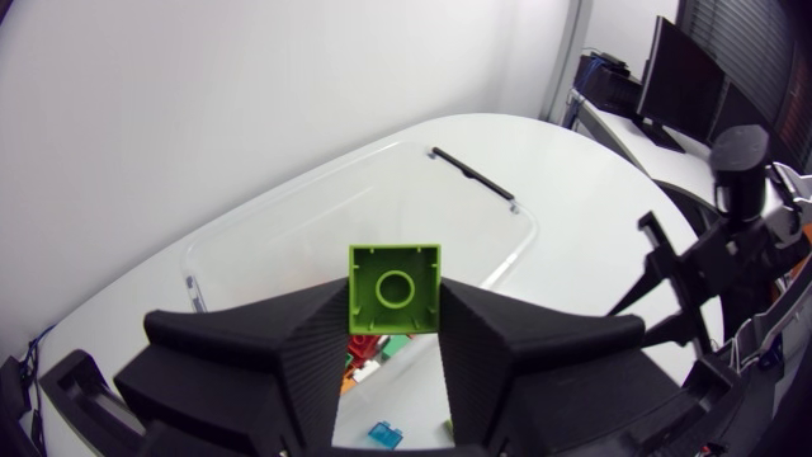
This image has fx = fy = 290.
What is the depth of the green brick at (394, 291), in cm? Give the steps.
Actual span ≈ 3.2 cm
Opposite edges: (394, 245), (394, 334)
Apparent span = 334 − 245 = 89 px
Depth = focal length × actual span / apparent span = 290 × 3.2 / 89 = 10.4 cm
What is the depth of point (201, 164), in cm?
40.2
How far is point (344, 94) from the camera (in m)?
0.540
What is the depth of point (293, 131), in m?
0.507
